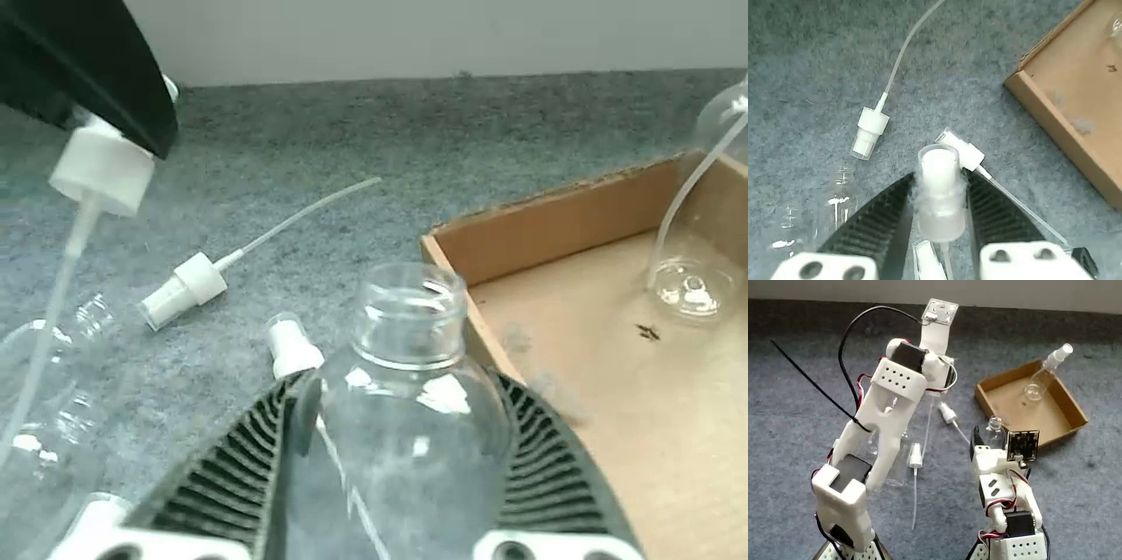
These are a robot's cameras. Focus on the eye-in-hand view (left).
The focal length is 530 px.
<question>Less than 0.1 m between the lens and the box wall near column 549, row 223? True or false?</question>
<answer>false</answer>
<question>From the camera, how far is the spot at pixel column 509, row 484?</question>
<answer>0.087 m or so.</answer>
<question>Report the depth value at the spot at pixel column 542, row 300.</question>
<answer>That's 0.254 m.</answer>
